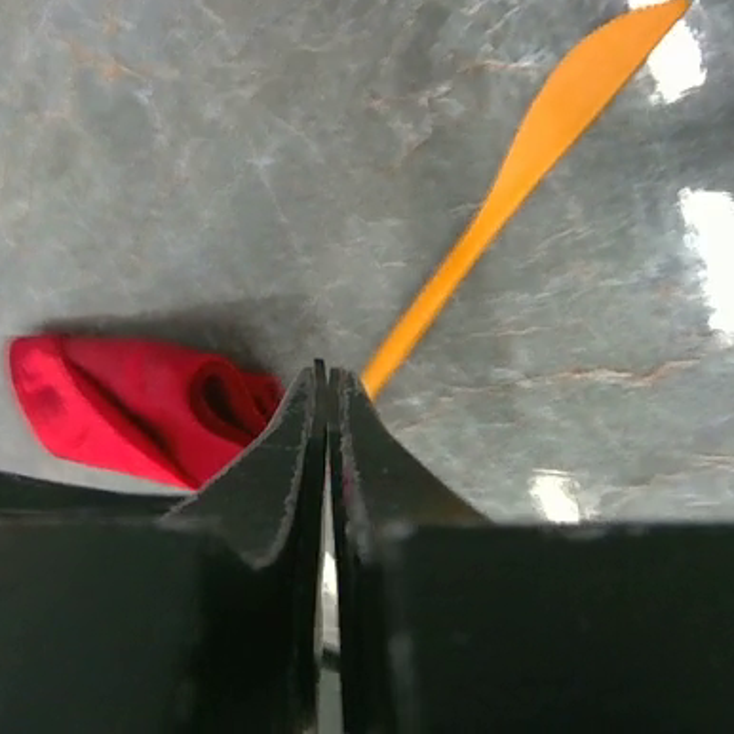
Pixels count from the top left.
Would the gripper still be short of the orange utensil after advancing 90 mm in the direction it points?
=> No
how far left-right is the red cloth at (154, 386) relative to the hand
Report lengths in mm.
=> 77 mm to the left
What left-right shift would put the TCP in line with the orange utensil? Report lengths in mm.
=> 62 mm to the right
